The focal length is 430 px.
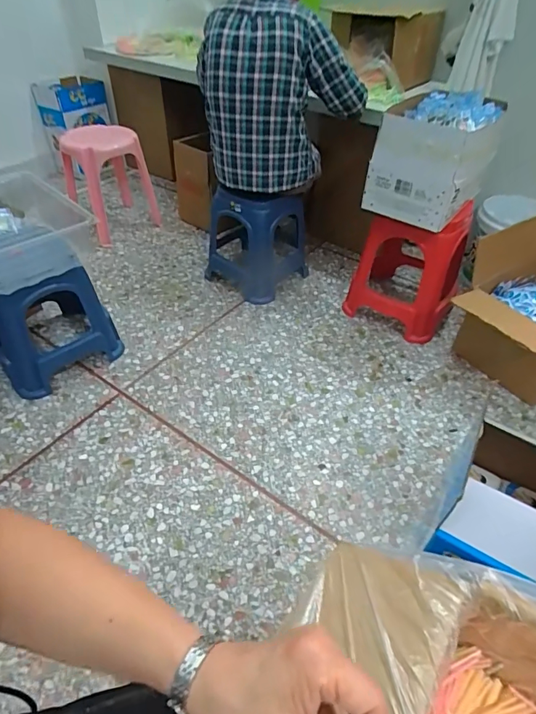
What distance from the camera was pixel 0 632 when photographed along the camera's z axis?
0.30 m

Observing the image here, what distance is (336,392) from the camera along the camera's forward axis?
146.5cm

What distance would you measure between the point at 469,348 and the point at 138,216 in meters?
1.73

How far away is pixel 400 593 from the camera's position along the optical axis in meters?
0.38

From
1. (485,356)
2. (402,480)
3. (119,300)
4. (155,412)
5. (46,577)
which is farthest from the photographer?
(119,300)

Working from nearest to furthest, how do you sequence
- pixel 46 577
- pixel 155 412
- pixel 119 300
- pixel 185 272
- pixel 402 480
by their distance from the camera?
pixel 46 577 < pixel 402 480 < pixel 155 412 < pixel 119 300 < pixel 185 272

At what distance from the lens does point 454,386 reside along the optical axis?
1505 mm

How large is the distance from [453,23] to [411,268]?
968 millimetres

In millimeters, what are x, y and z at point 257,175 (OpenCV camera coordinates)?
(-35, -624, 1490)

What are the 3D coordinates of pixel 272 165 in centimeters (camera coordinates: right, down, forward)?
(1.4, -65.6, 148.4)

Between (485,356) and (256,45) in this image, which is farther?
(485,356)

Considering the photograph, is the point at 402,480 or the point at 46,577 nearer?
the point at 46,577

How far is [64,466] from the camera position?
48.26 inches

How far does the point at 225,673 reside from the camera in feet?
0.82

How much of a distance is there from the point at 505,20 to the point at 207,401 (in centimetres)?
162.2

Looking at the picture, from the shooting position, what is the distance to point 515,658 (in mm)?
391

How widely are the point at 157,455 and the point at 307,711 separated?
3.575 ft

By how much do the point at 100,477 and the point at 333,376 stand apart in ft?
2.65

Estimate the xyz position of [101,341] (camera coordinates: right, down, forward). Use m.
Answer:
(-0.551, -0.050, 1.436)

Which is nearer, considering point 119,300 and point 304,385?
point 304,385

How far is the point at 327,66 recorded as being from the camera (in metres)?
1.37

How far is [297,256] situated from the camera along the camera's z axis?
193.6cm

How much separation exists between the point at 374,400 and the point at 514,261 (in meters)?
0.75
